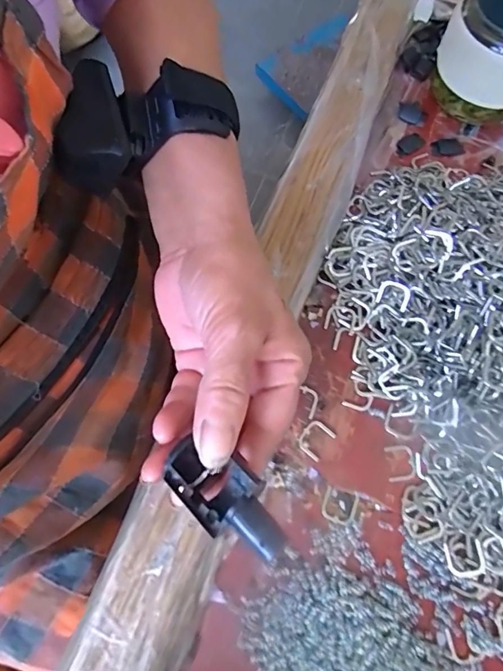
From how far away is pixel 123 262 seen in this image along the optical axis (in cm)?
31.7

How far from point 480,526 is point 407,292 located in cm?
13.2

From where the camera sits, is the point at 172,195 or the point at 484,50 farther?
the point at 484,50

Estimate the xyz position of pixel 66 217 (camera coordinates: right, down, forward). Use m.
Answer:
(-0.113, -0.075, 0.278)

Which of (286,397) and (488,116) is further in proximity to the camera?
(488,116)

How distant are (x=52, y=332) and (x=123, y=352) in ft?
0.179

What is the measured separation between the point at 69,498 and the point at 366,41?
0.401 meters

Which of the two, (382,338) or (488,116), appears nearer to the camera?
(382,338)

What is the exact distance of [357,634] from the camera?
0.718 ft

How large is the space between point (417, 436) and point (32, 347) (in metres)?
0.225

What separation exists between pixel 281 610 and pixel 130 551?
7.9 centimetres

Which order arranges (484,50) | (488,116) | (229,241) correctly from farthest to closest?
(488,116) > (484,50) > (229,241)

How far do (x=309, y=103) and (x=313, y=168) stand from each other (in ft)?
3.231

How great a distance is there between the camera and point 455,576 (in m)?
0.232

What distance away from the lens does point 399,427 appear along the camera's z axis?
25.6 centimetres

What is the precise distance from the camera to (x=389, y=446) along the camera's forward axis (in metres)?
0.252

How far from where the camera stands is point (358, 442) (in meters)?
0.254

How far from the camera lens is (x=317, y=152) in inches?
11.28

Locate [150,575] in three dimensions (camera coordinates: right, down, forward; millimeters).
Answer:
(-46, 111, 227)

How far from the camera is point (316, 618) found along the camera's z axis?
0.743ft

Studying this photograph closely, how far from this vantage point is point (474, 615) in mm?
228

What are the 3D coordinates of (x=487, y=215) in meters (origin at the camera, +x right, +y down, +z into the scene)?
(0.144, -0.074, 0.250)

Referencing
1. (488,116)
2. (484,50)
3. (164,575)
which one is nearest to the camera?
(164,575)
